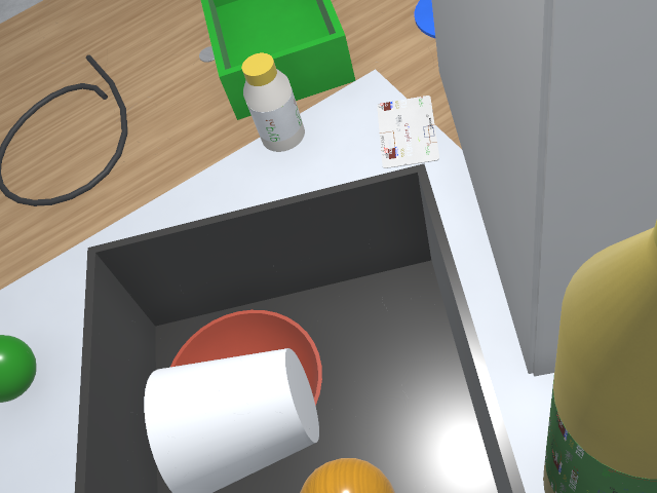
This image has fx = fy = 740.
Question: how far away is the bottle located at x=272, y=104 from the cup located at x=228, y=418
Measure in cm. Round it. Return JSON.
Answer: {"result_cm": 33}

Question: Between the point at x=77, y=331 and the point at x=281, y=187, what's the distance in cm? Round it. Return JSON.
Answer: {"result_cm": 23}

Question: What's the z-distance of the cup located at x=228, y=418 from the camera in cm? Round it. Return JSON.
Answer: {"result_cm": 46}

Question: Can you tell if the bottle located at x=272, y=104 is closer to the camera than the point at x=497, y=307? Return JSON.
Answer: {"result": false}

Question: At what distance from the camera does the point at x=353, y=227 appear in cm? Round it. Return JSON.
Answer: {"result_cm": 58}

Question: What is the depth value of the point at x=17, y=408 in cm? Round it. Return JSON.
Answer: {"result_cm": 64}

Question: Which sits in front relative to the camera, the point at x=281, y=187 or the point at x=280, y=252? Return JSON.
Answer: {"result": "point at x=280, y=252"}

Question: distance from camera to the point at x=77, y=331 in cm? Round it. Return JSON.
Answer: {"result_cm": 67}

